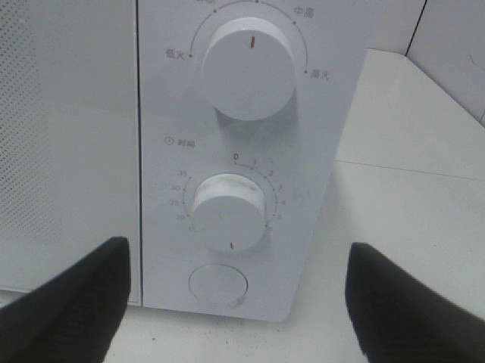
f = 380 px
**how should the end effector move to reach the power knob near (248, 69), relative to itself
Options: 0.3 centimeters right, then 5.6 centimeters down, then 4.4 centimeters forward | 0.3 centimeters right, then 5.6 centimeters up, then 4.4 centimeters forward**
0.3 centimeters right, then 5.6 centimeters up, then 4.4 centimeters forward

**Sideways and up-down adjustment to point the claw at the round button?
Options: 1.3 centimeters left, then 7.2 centimeters down | 1.3 centimeters left, then 7.2 centimeters up**
1.3 centimeters left, then 7.2 centimeters down

**In the approach direction, what's the distance between the fingertips and the timer knob near (227, 212)?
Options: 5.6 centimeters | 11.6 centimeters | 2.7 centimeters | 1.3 centimeters**
5.6 centimeters

